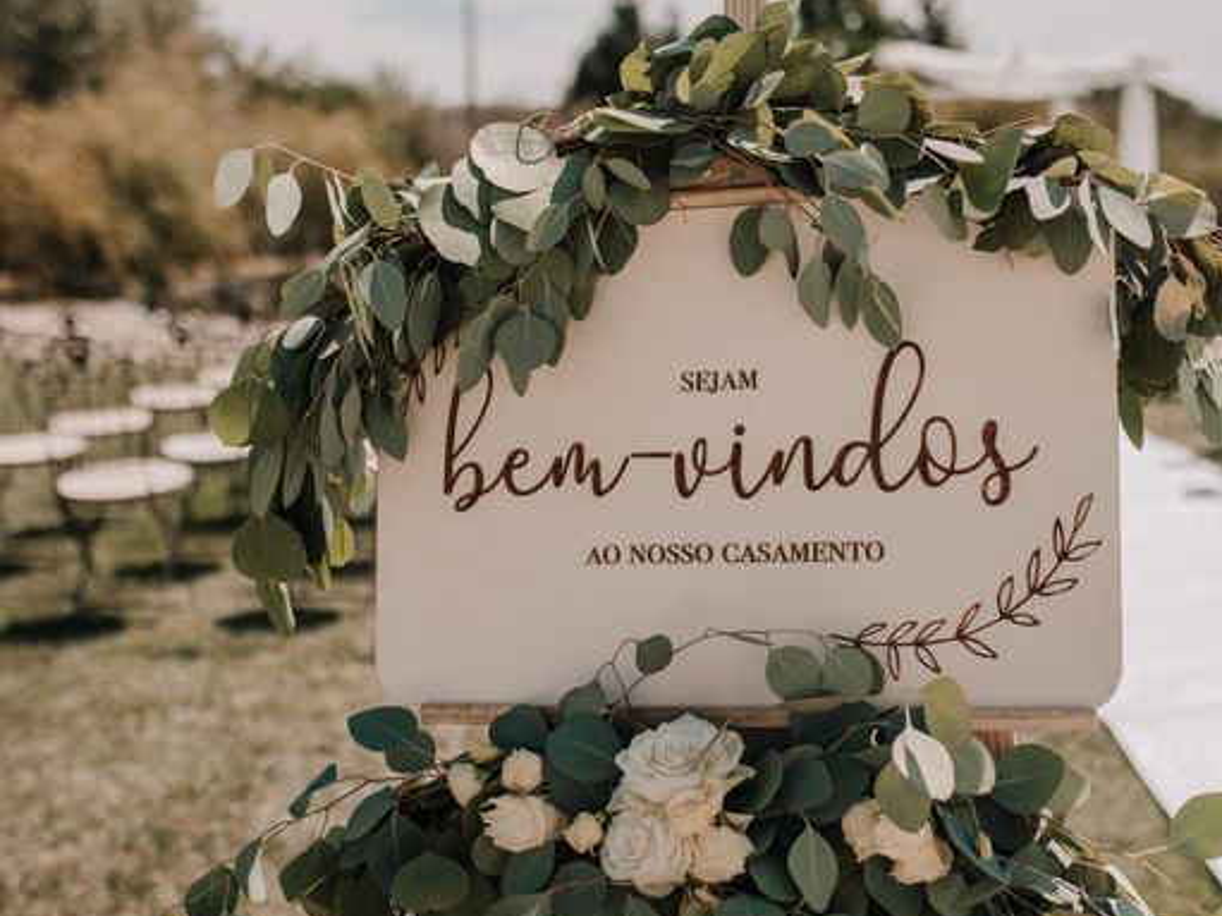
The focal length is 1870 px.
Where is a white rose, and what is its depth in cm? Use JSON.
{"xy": [677, 759], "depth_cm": 143.4}
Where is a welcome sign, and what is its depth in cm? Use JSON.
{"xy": [773, 491], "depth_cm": 149.9}
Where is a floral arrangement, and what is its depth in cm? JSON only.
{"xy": [814, 223], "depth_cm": 144.2}
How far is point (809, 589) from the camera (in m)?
1.506
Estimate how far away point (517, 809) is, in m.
1.453
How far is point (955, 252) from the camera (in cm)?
145.3
